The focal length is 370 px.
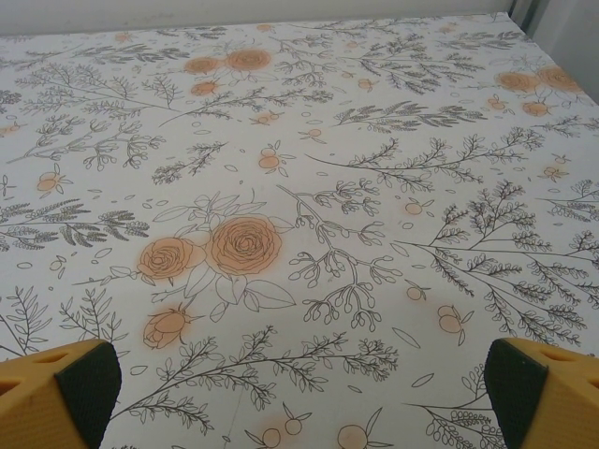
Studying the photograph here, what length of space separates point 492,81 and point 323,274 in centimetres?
23.1

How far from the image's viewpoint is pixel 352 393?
149mm

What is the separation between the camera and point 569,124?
26.0 centimetres

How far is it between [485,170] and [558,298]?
9.0cm

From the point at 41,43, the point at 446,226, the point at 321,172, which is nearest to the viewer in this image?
the point at 446,226

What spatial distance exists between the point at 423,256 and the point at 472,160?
88mm

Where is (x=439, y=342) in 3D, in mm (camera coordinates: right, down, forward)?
(61, 53, 162)

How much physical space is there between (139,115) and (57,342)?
17.4 cm

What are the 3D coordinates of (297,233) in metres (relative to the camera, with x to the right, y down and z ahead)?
(-0.002, 0.005, 0.202)

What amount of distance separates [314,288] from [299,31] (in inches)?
11.21

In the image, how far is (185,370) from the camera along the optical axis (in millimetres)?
156

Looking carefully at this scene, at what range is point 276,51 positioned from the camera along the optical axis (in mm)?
334

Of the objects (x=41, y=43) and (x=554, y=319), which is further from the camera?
(x=41, y=43)

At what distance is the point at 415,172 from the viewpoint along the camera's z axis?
0.758 feet

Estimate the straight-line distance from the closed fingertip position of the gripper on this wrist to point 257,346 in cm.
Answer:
7.4

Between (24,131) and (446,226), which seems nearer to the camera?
(446,226)

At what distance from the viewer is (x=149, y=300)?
0.177 metres

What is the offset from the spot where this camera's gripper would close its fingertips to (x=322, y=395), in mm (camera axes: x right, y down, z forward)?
(8, 35, 55)

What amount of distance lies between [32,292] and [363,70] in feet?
0.919

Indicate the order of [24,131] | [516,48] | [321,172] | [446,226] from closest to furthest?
1. [446,226]
2. [321,172]
3. [24,131]
4. [516,48]

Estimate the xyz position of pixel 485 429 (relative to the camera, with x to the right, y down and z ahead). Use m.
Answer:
(0.071, 0.079, 0.140)

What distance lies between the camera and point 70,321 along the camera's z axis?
0.560ft

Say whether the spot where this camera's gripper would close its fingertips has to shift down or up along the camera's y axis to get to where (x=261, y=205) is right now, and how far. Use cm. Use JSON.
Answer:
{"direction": "up", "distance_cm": 4.5}

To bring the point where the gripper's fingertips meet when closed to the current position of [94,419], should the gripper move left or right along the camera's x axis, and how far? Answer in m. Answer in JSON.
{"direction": "left", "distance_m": 0.048}

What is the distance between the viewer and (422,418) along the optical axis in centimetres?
14.3

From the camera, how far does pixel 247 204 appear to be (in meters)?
0.216
